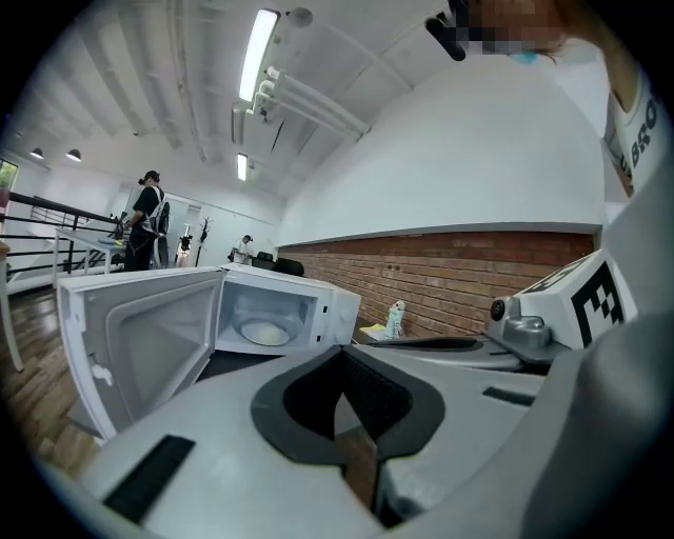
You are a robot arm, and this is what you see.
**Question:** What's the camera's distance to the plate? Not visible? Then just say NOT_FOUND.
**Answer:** It's about 0.45 m away.

